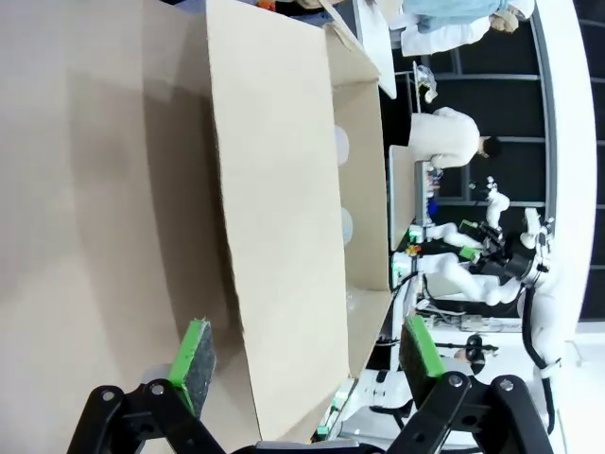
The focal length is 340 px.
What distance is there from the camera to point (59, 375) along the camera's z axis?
0.16 metres

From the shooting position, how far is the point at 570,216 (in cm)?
340.4

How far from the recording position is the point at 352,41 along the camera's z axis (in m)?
0.35

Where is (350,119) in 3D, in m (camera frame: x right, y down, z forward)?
(0.078, -0.180, 0.525)

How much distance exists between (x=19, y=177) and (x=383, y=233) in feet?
1.67

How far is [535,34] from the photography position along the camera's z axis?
3103 millimetres

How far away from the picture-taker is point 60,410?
0.501 ft

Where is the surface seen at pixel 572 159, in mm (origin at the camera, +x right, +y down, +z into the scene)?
(3332, -893, 3213)

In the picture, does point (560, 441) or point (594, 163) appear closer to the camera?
point (560, 441)

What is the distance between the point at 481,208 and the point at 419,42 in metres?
3.00

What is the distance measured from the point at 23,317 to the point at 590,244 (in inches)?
200.30

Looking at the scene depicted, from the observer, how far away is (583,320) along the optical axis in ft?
12.09

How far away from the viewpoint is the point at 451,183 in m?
4.48

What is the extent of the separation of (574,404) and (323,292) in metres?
4.18

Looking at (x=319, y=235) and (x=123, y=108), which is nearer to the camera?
(x=123, y=108)

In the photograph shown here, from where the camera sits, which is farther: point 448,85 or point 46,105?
point 448,85

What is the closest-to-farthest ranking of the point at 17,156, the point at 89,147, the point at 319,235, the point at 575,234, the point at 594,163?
the point at 17,156 < the point at 89,147 < the point at 319,235 < the point at 594,163 < the point at 575,234

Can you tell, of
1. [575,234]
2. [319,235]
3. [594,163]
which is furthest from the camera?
[575,234]

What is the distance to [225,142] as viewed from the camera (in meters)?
0.20

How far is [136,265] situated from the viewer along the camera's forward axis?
222mm

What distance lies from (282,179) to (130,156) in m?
0.11

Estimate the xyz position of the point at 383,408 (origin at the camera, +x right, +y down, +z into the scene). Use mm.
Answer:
(247, 533, 925)

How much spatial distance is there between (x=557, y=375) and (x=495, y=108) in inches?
159.11
